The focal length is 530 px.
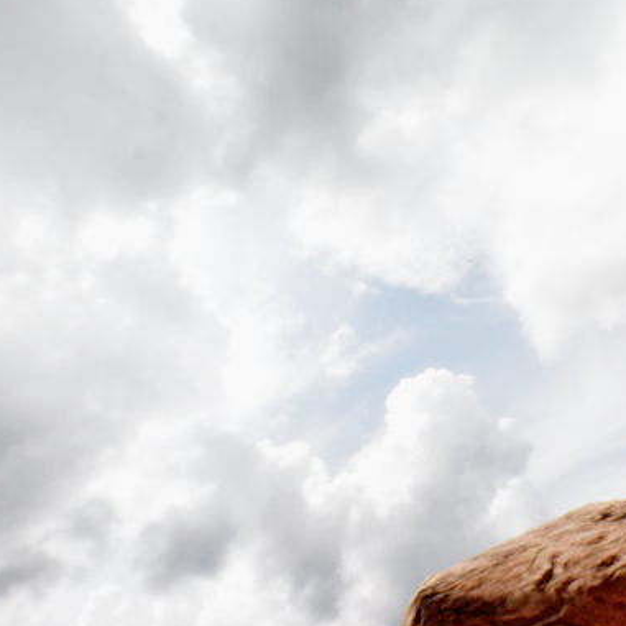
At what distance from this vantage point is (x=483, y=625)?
14.3 meters

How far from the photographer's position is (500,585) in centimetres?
1523

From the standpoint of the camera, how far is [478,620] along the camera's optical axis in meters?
14.5

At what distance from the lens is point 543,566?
15531mm

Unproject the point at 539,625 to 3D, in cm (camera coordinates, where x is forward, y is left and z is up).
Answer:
(1355, -612, -835)

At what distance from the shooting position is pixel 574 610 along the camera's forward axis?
1346 cm

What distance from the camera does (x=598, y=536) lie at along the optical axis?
53.5ft

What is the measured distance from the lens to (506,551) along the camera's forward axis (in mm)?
17579

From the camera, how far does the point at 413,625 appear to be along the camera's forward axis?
1568cm

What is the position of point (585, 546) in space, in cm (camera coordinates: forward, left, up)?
(1575, -861, -735)

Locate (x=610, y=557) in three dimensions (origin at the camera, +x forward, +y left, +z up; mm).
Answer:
(14601, -8735, -7175)

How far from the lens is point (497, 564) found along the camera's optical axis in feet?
54.2
